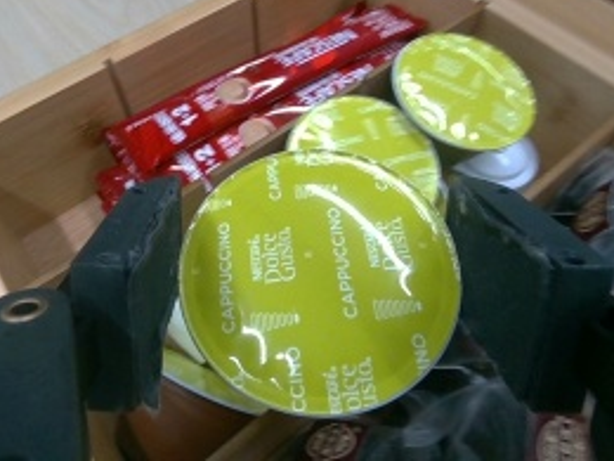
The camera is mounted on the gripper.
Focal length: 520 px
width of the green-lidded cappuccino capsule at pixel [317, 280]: 4.4 centimetres
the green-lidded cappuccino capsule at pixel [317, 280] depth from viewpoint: 8.0 centimetres
